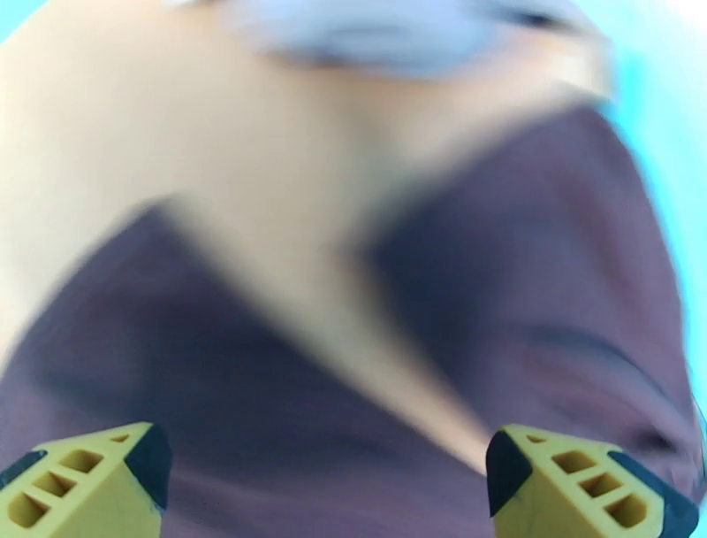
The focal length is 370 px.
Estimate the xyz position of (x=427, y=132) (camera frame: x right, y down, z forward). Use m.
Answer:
(0.044, -0.066, 0.161)

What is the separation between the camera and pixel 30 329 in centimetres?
10.9

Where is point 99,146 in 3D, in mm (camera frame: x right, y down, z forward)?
(-97, -52, 123)

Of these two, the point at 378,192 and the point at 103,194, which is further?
the point at 378,192

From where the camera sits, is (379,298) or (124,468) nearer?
(124,468)

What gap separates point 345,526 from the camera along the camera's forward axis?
0.130 m

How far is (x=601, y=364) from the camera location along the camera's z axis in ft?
0.584

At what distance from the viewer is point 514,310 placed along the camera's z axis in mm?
162

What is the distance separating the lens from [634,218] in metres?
0.173

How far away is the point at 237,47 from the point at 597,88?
0.933 ft

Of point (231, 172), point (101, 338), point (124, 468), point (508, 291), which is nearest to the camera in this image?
point (124, 468)

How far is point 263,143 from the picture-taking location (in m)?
0.141

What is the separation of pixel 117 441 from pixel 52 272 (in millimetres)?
83

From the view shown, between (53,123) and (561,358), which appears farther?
(561,358)

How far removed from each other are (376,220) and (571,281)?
0.124 metres

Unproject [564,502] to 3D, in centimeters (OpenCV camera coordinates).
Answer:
(4.4, 4.3, 4.8)

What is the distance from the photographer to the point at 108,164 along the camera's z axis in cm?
12.4

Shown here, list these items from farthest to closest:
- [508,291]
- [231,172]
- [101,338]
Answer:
1. [508,291]
2. [231,172]
3. [101,338]

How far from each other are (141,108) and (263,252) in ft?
0.273

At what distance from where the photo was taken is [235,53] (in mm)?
142

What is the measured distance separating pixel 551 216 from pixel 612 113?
11.5 cm

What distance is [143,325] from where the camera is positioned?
0.120 m

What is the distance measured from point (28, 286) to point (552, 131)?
0.287 metres
